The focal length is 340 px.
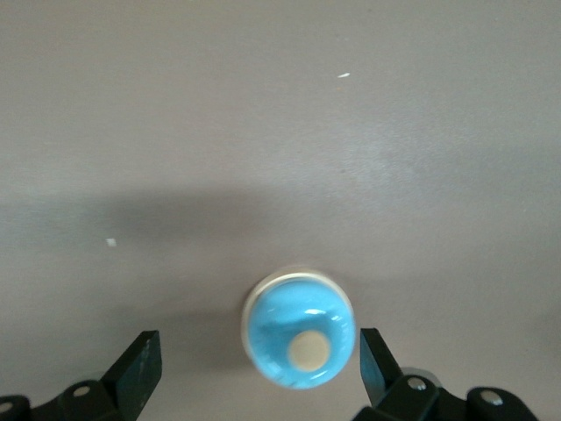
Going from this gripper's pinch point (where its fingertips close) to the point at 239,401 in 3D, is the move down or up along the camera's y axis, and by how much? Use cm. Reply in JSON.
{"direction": "down", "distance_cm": 5.6}

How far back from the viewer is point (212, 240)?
0.199 m

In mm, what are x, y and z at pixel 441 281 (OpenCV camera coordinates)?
(98, 43, 207)

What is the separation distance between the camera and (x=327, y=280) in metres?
0.201

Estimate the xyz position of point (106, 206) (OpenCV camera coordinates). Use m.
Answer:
(-0.101, -0.003, 0.194)

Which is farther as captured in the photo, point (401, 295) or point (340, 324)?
point (401, 295)

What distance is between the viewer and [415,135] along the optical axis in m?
0.201

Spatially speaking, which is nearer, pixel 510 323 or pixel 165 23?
pixel 165 23

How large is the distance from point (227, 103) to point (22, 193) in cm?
12.8

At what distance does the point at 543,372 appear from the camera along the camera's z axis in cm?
21.4

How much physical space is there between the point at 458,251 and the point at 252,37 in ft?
0.578

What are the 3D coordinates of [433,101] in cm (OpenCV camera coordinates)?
(9.0, -6.6, 20.1)

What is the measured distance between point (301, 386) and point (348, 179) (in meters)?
0.116

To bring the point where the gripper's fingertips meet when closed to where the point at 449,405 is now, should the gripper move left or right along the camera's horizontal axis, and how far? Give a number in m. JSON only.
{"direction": "right", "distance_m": 0.061}

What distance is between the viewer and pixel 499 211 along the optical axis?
0.206m

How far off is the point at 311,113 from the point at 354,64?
0.125 ft

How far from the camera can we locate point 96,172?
19.3 cm

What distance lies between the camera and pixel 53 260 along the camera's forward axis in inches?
7.64

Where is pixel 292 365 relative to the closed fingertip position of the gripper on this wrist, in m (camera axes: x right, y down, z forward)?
(0.016, 0.016, 0.003)

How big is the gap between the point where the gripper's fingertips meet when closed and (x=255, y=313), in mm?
15

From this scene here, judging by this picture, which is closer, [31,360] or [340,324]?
[340,324]

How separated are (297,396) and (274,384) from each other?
0.016m

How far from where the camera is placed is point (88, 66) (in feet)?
0.621

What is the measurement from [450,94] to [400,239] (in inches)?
3.62

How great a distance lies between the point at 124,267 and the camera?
0.197 metres
